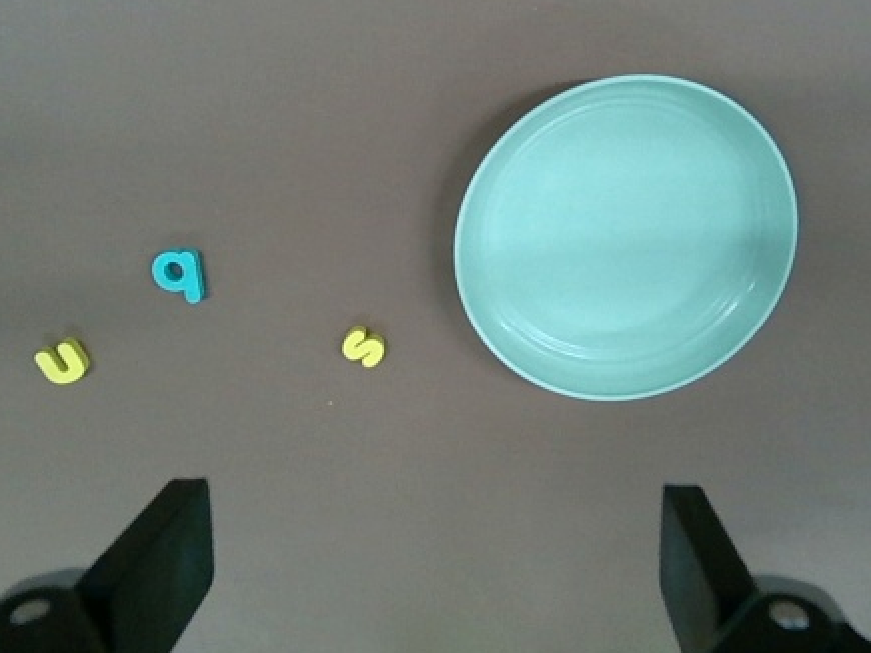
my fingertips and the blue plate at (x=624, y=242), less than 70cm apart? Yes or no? yes
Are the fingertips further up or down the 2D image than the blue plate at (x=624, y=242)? down
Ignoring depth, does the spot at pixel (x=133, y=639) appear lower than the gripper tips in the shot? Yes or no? yes
